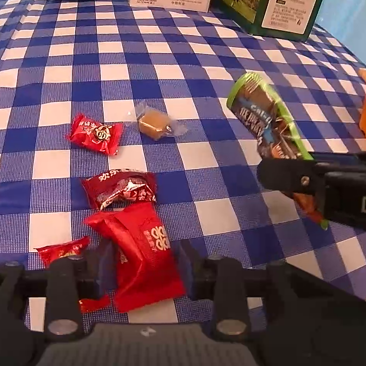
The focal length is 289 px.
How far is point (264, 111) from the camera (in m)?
0.17
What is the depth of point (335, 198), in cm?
9.4
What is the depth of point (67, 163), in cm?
20.6
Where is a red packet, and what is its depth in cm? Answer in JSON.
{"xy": [145, 259], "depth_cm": 13.9}
